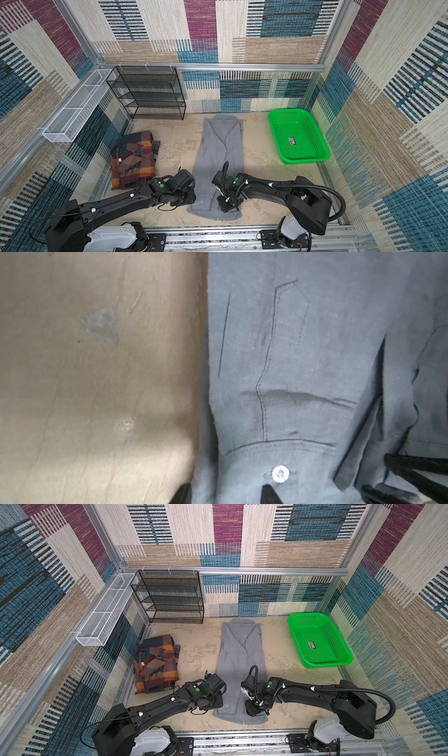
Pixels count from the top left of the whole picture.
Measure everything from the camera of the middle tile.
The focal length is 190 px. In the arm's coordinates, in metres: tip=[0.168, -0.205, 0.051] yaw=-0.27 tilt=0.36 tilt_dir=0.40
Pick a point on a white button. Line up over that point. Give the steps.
White button: at (280, 474)
Where the gripper would land: (209, 456)
Error right in the image ≈ 0.049 m
Error up in the image ≈ -0.016 m
Image right, in the arm's axes = (cos(yaw), sin(yaw)) = (cos(-0.27), sin(-0.27)) = (0.964, -0.267)
Image up, in the arm's axes = (-sin(yaw), cos(yaw)) = (0.267, 0.964)
Move = error right * image right + error up * image up = 0.049 * (0.964, -0.267) + (-0.016) * (0.267, 0.964) = (0.043, -0.029) m
Goal = tip + move = (0.168, -0.205) + (0.043, -0.029) = (0.211, -0.234) m
Distance to move = sqrt(0.043^2 + (-0.029)^2) = 0.052 m
Lined up to begin with (within 0.02 m)? 0.052 >= 0.02, so no
